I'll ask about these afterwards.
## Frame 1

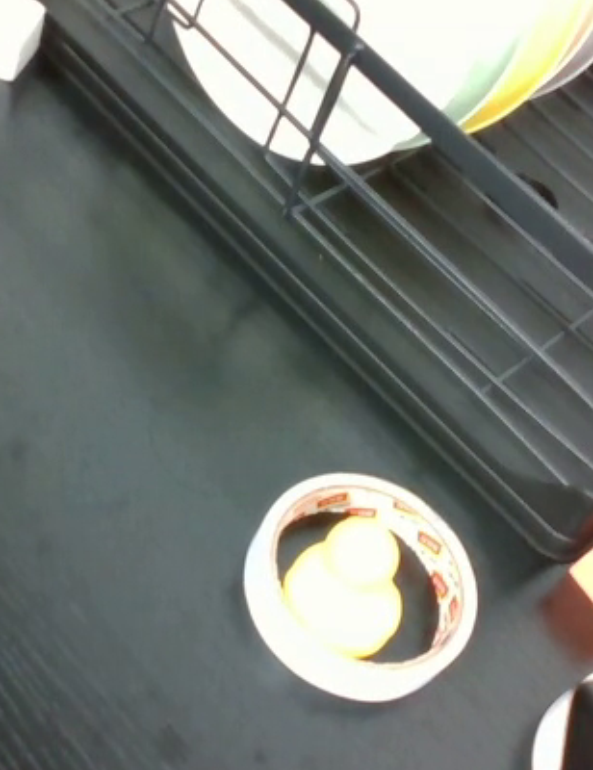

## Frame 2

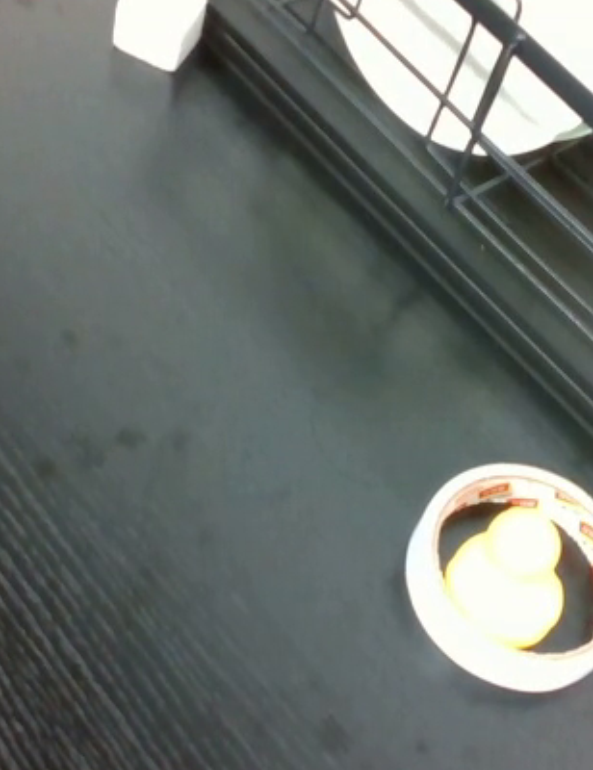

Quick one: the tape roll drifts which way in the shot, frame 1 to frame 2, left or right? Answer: right
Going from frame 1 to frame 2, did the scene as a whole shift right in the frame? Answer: yes
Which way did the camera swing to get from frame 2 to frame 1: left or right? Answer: right
